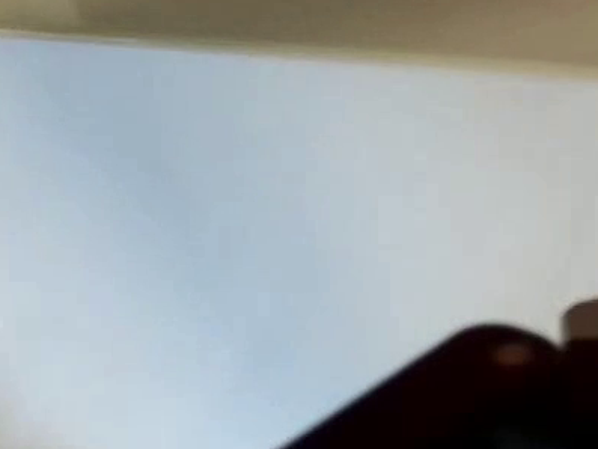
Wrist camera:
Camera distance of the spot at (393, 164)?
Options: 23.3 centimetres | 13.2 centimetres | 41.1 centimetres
23.3 centimetres
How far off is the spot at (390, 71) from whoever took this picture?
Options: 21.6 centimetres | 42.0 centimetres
21.6 centimetres
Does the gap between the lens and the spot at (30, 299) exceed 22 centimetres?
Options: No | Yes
Yes
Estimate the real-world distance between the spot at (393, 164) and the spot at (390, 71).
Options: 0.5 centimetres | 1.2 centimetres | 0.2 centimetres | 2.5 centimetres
2.5 centimetres
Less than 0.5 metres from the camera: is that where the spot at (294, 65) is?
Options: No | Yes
Yes
